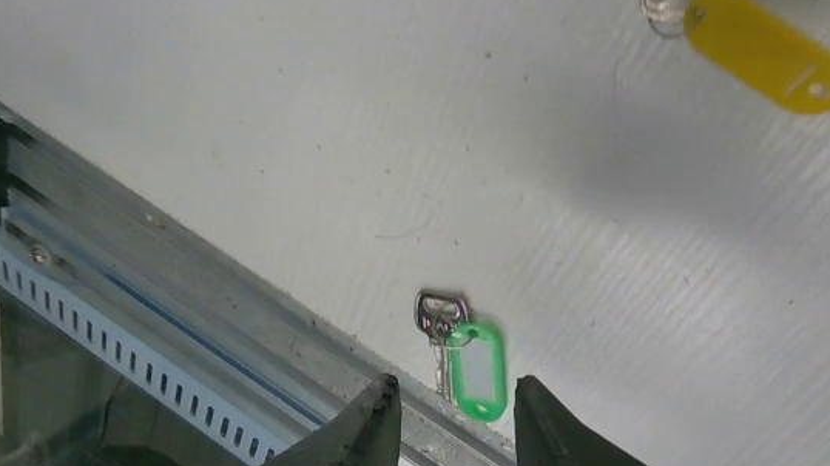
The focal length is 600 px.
**Which side, right or left, should the arm veer to avoid clipping the yellow-tagged key at (781, 64)?
A: left
B: right**
A

**Which direction, left or right, must x grow across the image so that the yellow-tagged key at (781, 64) gets a smaller x than the green tag at (477, 349)?
A: right
B: left**
B

**Zoomed in at the top of this image and scrolling down, which of the green tag at (477, 349) or the yellow-tagged key at (781, 64) comes into view first?
A: the green tag
B: the yellow-tagged key**
B

**If a function returns true when its first argument is farther from the camera, does `check(the yellow-tagged key at (781, 64), the green tag at (477, 349))` return true?
A: yes
B: no**
B

